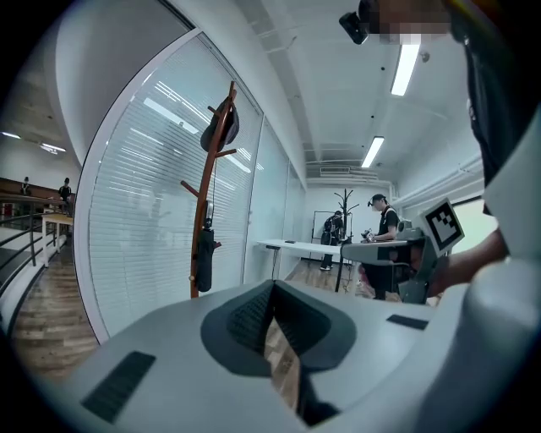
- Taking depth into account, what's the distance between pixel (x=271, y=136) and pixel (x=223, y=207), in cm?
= 122.5
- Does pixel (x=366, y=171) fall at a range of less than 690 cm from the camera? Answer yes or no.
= yes
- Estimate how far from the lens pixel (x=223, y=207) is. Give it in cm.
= 88.4
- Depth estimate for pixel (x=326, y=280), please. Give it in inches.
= 93.5
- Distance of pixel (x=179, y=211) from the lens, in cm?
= 59.1
